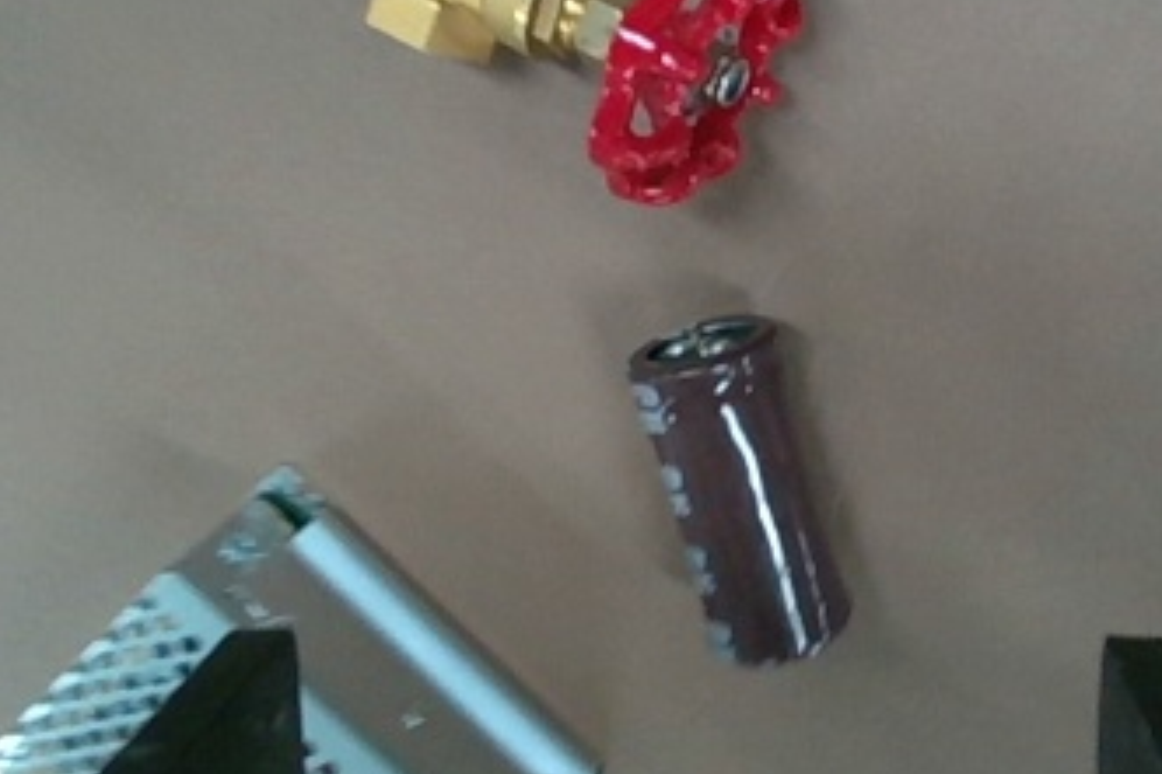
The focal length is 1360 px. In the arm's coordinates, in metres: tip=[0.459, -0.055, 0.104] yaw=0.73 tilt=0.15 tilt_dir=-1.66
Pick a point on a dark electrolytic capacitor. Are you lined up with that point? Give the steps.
Dark electrolytic capacitor: pixel (708, 383)
Going straight down, the gripper lands at: (785, 434)
Offset right in the picture ≈ -0.013 m
Offset up in the picture ≈ 0.012 m
Picture right, in the arm's axes = (cos(yaw), sin(yaw)) = (cos(0.73), sin(0.73)) = (0.745, 0.667)
Picture up, in the arm's axes = (-sin(yaw), cos(yaw)) = (-0.667, 0.745)
Move = offset right × picture right + offset up × picture up = -0.013 × (0.745, 0.667) + 0.012 × (-0.667, 0.745) = (-0.018, 0.000) m
New position = tip + move = (0.459, -0.055) + (-0.018, 0.000) = (0.441, -0.055) m
Length of the move = √((-0.018)² + 0.000²) = 0.018 m
Lined up (within 0.02 m)? 0.018 < 0.02, so yes
